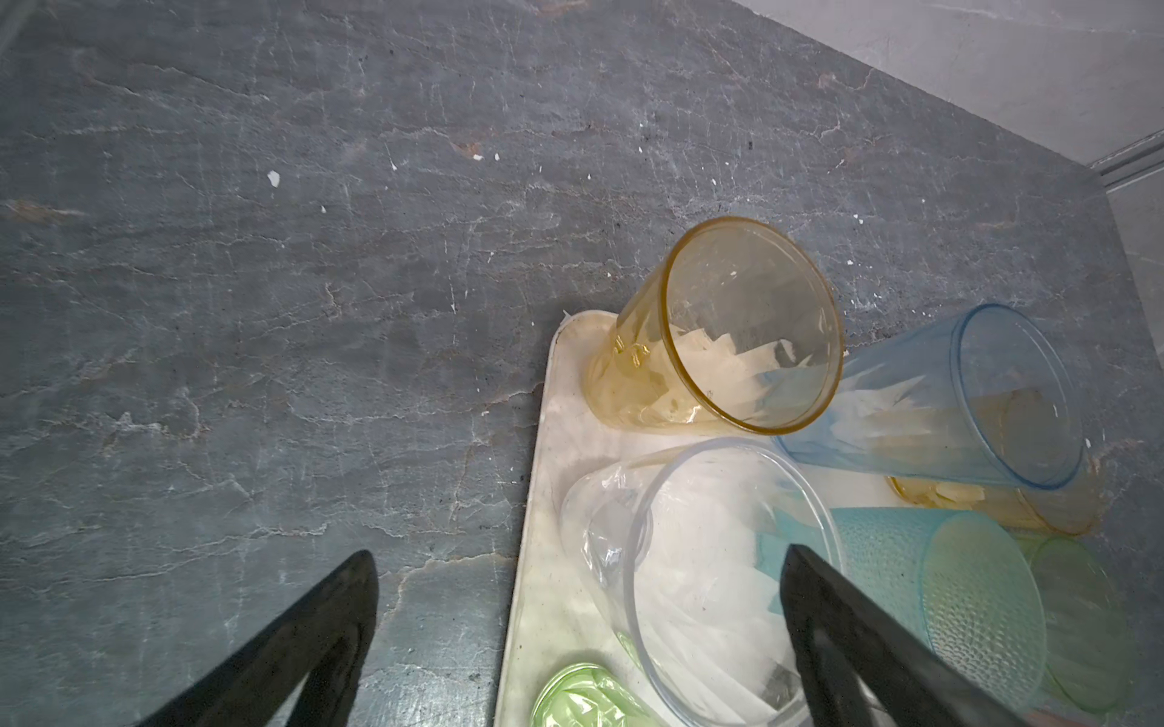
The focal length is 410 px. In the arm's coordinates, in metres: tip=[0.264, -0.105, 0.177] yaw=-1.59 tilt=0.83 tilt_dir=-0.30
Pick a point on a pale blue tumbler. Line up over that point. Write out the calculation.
Pale blue tumbler: at (952, 404)
Spot straight below the gripper: (500, 526)
Gap right in the picture ≈ 0.185 m
Gap up in the picture ≈ 0.054 m
Picture right, in the arm's axes = (cos(yaw), sin(yaw)) = (cos(-1.59), sin(-1.59)) = (-0.019, -1.000)
Picture up, in the arm's axes = (-sin(yaw), cos(yaw)) = (1.000, -0.019)
Move = gap right · picture right + gap up · picture up = 0.185 · (-0.019, -1.000) + 0.054 · (1.000, -0.019) = (0.050, -0.186) m
New position = tip + move = (0.264, -0.105) + (0.050, -0.186) = (0.314, -0.291) m
Length of the move = √(0.050² + (-0.186)²) = 0.193 m
Lined up already (within 0.02 m)? 0.193 ≥ 0.02, so no
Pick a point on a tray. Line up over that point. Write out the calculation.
Tray: at (559, 632)
Spot straight below the gripper: (500, 526)
Gap right in the picture ≈ 0.037 m
Gap up in the picture ≈ -0.054 m
Picture right, in the arm's axes = (cos(yaw), sin(yaw)) = (cos(-1.59), sin(-1.59)) = (-0.019, -1.000)
Picture up, in the arm's axes = (-sin(yaw), cos(yaw)) = (1.000, -0.019)
Move = gap right · picture right + gap up · picture up = 0.037 · (-0.019, -1.000) + (-0.054) · (1.000, -0.019) = (-0.055, -0.036) m
New position = tip + move = (0.264, -0.105) + (-0.055, -0.036) = (0.209, -0.141) m
Length of the move = √((-0.055)² + (-0.036)²) = 0.066 m
Lined up already (within 0.02 m)? 0.066 ≥ 0.02, so no
